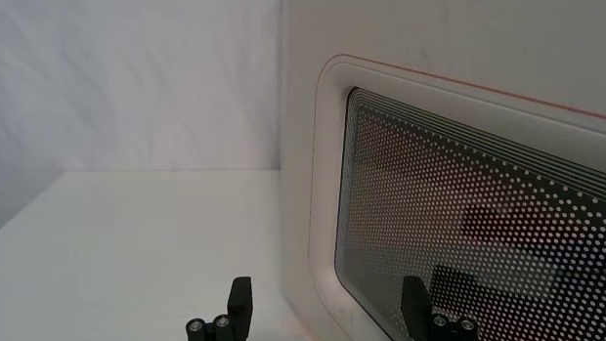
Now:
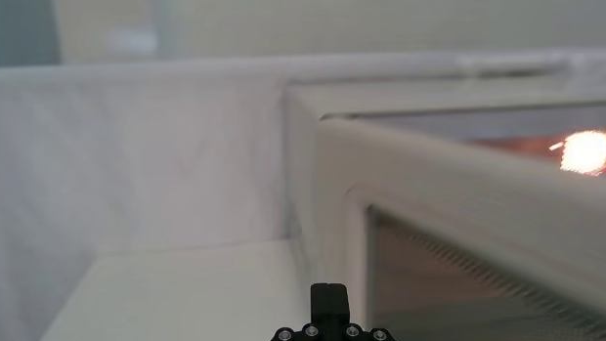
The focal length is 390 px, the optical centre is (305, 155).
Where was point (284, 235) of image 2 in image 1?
[274, 166]
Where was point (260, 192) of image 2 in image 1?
[249, 114]
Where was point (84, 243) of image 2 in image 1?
[51, 153]
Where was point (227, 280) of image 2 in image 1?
[200, 205]
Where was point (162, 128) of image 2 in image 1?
[138, 26]
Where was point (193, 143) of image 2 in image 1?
[173, 47]
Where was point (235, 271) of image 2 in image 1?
[211, 196]
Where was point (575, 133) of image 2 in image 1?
out of view
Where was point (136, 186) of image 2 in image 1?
[108, 92]
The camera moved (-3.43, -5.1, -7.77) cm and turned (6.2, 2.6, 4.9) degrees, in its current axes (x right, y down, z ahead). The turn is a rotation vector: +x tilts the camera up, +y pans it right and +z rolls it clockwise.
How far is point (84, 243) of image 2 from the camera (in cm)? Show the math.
Same point in image 1: (51, 153)
Lens distortion: small
Corrected for the turn = (51, 153) rotated by (-6.2, -2.6, -4.9) degrees = (25, 219)
Parallax in x = 25 - 84 = -59 px
Pixels from centre = 25 - 305 = -280 px
Depth = (focal length * move right - pixels from centre * move ahead) / parallax = (390 * (-3.43) - (-280) * (-7.77)) / (-59) = (-1337.7 - 2175.6) / (-59) = -3513.3 / (-59) = 59.5 cm
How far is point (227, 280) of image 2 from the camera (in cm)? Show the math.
Same point in image 1: (200, 205)
Lens distortion: small
Corrected for the turn = (200, 205) rotated by (-6.2, -2.6, -4.9) degrees = (185, 260)
Parallax in x = 185 - 227 = -42 px
Pixels from centre = 185 - 305 = -120 px
Depth = (focal length * move right - pixels from centre * move ahead) / parallax = (390 * (-3.43) - (-120) * (-7.77)) / (-42) = (-1337.7 - 932.4) / (-42) = -2270.1 / (-42) = 54.0 cm
